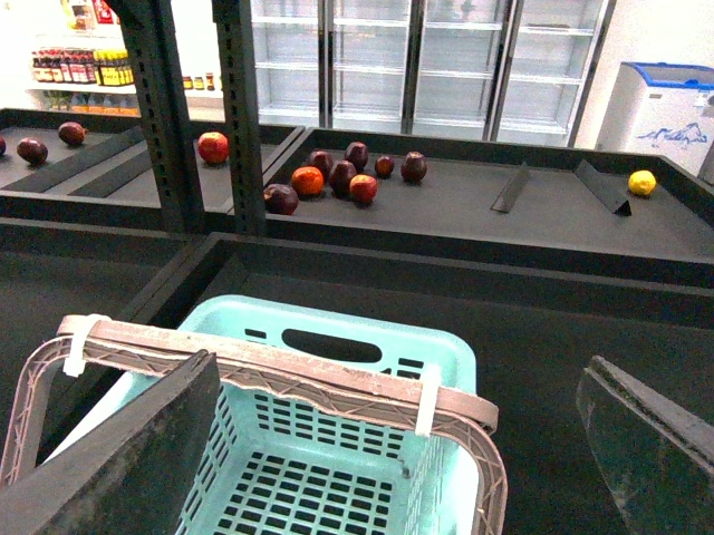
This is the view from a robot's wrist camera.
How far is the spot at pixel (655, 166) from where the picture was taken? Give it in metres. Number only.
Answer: 1.387
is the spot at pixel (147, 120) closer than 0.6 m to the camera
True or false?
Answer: False.
